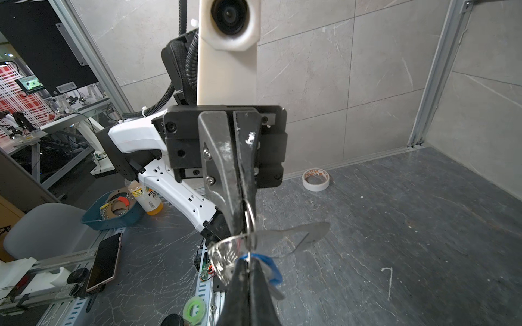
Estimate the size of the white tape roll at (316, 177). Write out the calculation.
Real size ~ 9.3 cm
Opposite edges: (302, 179), (329, 179)
Apparent size = 329 - 302 = 27 px
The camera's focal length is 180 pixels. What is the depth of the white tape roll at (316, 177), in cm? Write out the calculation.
Depth = focal length * real size / apparent size = 180 * 9.3 / 27 = 62.0 cm
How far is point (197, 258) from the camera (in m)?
0.535
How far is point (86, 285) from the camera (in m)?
0.531
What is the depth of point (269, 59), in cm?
56.5
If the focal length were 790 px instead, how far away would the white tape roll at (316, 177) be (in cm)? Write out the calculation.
Depth = focal length * real size / apparent size = 790 * 9.3 / 27 = 272.1 cm
